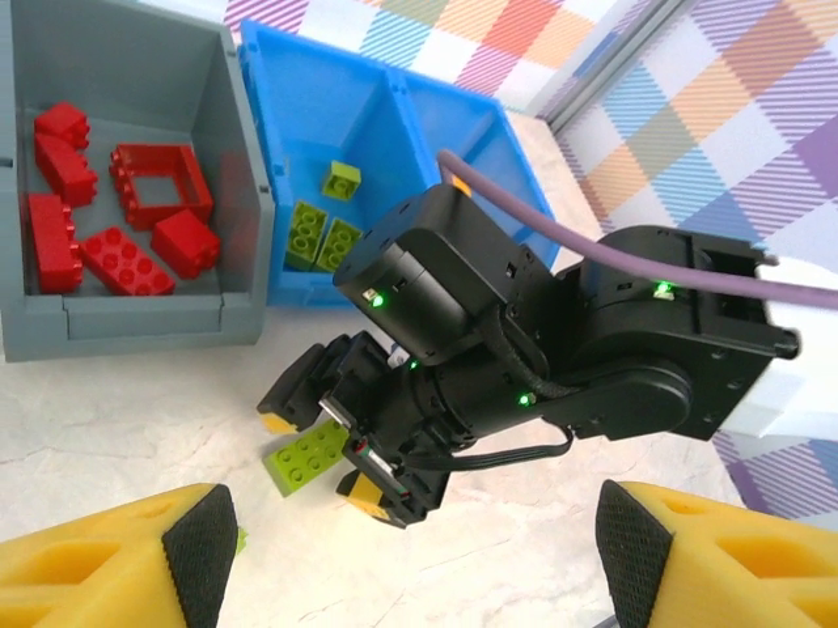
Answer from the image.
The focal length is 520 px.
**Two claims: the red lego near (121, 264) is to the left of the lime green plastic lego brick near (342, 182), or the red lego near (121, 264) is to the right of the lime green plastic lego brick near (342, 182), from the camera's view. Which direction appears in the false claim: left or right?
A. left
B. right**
B

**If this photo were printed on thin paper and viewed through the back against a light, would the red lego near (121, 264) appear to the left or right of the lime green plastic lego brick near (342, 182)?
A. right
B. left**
A

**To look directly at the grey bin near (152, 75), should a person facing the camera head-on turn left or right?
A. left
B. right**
B

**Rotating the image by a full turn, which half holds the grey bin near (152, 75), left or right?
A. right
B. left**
B

